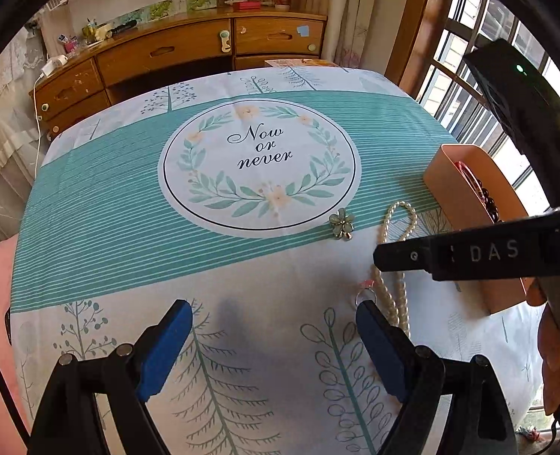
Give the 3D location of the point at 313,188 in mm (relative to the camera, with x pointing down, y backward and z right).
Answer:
(-34, -197, 29)

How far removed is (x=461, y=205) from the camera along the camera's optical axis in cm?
17.5

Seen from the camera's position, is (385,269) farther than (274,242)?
No

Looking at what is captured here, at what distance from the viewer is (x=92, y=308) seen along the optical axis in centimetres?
12.7

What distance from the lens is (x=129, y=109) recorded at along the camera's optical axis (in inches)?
10.41

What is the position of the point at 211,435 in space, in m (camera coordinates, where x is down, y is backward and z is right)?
(0.130, -0.096, -0.042)

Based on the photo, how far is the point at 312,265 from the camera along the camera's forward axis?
6.34 inches

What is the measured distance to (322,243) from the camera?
170 millimetres

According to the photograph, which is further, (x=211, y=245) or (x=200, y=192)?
(x=200, y=192)

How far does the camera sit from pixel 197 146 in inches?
8.55

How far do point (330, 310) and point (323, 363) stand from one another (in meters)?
0.04

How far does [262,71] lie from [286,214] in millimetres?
299

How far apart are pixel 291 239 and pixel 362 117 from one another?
0.21 meters

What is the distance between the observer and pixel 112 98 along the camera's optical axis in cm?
61.0

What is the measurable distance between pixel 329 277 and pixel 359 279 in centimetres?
2.3

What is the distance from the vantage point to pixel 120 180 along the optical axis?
7.52 inches

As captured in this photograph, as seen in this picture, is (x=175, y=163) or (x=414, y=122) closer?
(x=175, y=163)

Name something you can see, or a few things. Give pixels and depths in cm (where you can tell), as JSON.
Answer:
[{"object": "window", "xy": [460, 81]}, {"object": "wooden dresser", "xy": [183, 55], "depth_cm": 58.8}, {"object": "small ring", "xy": [365, 295]}, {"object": "flower brooch", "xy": [343, 222], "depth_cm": 16.8}, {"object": "patterned cloth", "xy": [123, 250], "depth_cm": 15.4}]
